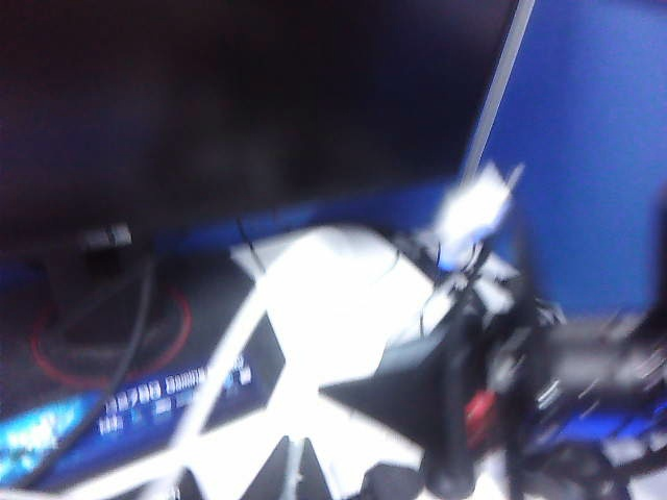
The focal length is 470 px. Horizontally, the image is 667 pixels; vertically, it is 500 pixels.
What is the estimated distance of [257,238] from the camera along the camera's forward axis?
550mm

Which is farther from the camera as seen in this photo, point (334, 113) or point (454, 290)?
point (454, 290)

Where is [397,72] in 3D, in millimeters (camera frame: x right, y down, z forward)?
(40, -130, 345)

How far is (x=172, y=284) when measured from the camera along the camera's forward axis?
0.45m

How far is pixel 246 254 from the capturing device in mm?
524

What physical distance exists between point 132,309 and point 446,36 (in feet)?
1.04

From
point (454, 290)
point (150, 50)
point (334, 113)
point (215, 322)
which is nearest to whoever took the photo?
point (150, 50)

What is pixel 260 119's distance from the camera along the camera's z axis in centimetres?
31.3

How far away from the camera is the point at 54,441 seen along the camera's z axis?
1.043 ft

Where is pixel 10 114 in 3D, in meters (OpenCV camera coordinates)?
(-0.167, -0.069, 0.238)

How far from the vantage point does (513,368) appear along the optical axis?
20.9 centimetres

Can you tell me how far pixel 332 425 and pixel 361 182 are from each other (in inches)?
7.72

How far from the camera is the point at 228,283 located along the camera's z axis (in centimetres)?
47.1

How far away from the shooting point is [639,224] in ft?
1.69

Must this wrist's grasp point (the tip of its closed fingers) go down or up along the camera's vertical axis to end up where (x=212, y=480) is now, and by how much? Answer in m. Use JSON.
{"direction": "down", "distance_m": 0.118}

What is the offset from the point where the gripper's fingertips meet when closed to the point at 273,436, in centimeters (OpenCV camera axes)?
(-4.2, 10.0, 25.8)

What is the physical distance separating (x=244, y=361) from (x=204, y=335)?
44 mm

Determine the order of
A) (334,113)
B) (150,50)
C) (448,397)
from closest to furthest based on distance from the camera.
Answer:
(448,397) → (150,50) → (334,113)

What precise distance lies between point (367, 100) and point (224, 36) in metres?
0.12

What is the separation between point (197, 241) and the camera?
19.80 inches

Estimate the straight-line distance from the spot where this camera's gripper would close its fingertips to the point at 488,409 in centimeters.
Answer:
11.1

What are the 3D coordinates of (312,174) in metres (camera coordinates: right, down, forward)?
(-0.023, -0.060, 0.365)

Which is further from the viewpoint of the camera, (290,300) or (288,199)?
(290,300)

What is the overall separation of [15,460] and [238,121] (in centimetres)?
26.2

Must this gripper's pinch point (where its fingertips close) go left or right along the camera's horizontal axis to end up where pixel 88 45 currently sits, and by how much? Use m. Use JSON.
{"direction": "left", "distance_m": 0.118}

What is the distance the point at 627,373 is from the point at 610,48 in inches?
16.80
